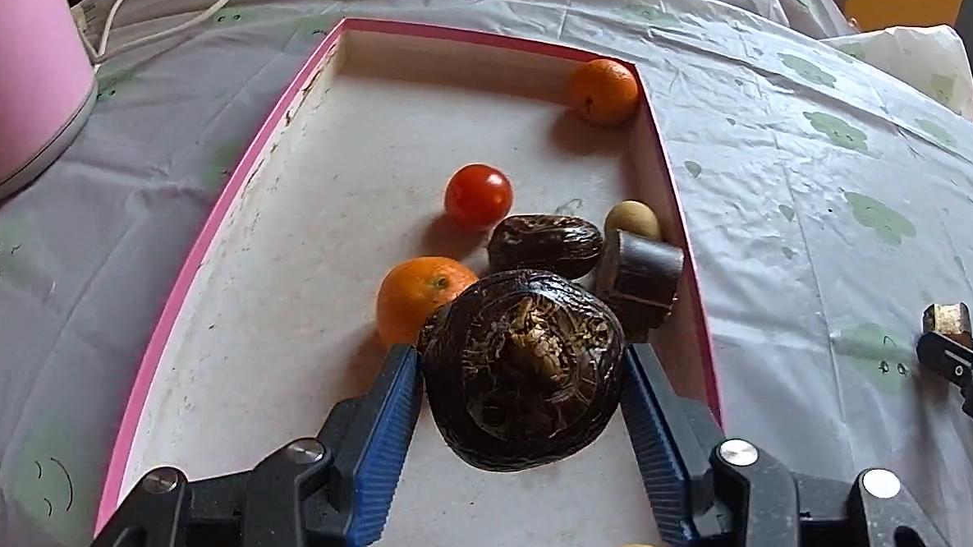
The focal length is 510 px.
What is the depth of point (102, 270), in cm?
17.9
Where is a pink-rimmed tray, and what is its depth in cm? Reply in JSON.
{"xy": [219, 222], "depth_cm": 17.4}
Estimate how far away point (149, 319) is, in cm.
16.8
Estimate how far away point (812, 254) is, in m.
0.26
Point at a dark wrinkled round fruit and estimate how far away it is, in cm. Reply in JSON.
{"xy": [523, 379], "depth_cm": 10.2}
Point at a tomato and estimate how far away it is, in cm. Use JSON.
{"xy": [478, 195], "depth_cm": 21.0}
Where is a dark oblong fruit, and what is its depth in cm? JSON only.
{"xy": [545, 245], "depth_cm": 18.6}
